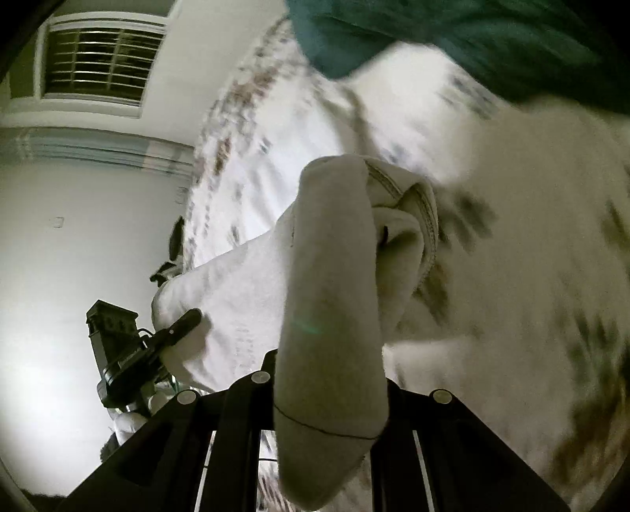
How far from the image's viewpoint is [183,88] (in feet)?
3.617

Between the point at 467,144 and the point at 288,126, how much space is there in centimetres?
28.9

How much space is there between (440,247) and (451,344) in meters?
0.079

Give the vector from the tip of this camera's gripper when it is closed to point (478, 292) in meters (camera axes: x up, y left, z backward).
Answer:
(0.016, -0.124, -0.021)

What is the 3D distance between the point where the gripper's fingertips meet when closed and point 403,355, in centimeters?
11.1

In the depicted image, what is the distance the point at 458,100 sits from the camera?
15.4 cm

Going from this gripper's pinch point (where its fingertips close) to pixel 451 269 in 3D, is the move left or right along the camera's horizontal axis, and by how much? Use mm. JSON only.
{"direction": "right", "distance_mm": 109}

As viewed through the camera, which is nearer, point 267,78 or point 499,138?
point 499,138

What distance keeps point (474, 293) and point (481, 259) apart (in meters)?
0.026

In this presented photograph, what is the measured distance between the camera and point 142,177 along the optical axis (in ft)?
5.819

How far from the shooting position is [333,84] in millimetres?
276

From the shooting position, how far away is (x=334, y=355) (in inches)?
2.35

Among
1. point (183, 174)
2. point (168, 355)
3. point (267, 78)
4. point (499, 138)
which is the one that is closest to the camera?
point (499, 138)

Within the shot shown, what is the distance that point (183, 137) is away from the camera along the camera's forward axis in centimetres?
158.4

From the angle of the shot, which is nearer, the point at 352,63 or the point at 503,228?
the point at 503,228

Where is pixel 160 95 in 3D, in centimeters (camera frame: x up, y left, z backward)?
(117.2, 104.9, -111.2)

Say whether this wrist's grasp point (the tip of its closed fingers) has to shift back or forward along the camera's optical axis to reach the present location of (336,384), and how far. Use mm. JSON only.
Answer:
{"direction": "back", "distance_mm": 73}

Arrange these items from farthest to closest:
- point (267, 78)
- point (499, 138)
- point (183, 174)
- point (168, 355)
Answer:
point (183, 174) > point (267, 78) > point (168, 355) > point (499, 138)

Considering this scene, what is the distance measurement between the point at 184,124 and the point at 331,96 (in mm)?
1765

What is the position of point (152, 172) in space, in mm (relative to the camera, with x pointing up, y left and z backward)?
(831, 1442, -1713)

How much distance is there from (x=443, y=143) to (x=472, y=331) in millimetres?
159

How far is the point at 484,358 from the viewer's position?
140 mm

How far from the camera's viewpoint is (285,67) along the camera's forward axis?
15.05 inches

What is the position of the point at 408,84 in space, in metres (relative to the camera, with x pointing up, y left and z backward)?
(0.194, -0.102, -0.192)

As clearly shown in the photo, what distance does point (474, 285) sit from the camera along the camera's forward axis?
6.07 inches

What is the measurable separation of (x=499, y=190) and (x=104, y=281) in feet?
7.764

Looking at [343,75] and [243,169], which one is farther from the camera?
[243,169]
